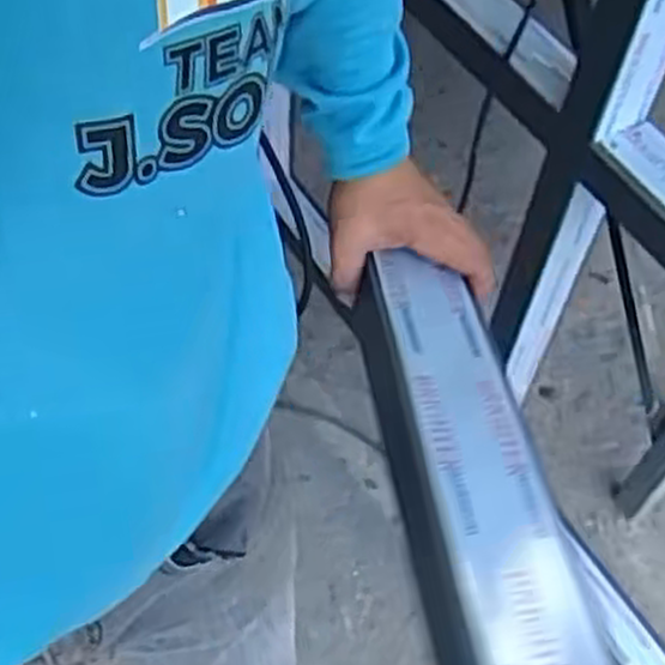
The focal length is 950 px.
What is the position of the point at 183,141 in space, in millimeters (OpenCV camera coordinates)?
(-41, -52, 264)

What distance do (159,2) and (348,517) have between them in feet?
4.071

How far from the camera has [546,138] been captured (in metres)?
0.956

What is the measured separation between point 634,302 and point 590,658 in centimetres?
91.0

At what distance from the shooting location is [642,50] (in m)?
0.827

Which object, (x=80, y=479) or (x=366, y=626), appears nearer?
(x=80, y=479)

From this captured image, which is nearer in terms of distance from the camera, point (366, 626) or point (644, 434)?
point (366, 626)

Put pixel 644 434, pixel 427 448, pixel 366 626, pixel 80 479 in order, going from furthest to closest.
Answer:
1. pixel 644 434
2. pixel 366 626
3. pixel 427 448
4. pixel 80 479

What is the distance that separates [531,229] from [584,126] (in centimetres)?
13.2

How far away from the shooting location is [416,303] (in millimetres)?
636

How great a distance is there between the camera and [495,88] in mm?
984

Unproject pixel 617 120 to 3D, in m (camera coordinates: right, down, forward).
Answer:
(0.261, -0.194, 0.882)

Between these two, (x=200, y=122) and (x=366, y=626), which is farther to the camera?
(x=366, y=626)

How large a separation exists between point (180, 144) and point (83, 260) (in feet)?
0.139

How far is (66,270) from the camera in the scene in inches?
10.51

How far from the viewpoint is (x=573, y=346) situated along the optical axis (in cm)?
163.9

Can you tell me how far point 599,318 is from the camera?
1.714m

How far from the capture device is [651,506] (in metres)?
1.463

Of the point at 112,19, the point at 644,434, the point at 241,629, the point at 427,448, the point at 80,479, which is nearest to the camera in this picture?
the point at 112,19

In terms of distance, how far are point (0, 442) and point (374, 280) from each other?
0.381 meters

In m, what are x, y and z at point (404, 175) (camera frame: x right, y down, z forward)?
(0.049, -0.108, 0.661)

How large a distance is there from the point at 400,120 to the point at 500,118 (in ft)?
1.234

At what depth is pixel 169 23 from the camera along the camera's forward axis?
23.9 cm
